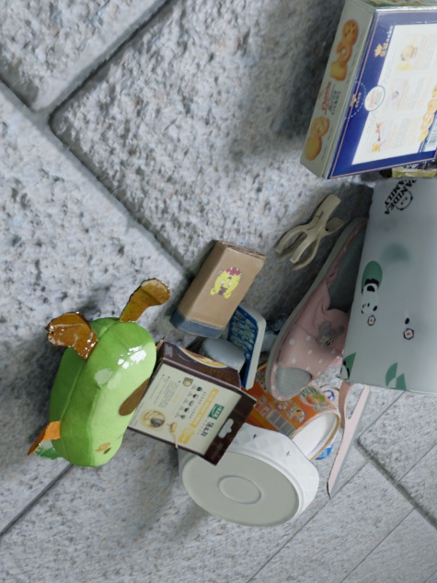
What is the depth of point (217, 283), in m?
0.972
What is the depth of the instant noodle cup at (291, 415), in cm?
122.4
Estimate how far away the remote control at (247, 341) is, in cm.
108.6
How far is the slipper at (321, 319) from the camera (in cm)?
112.3
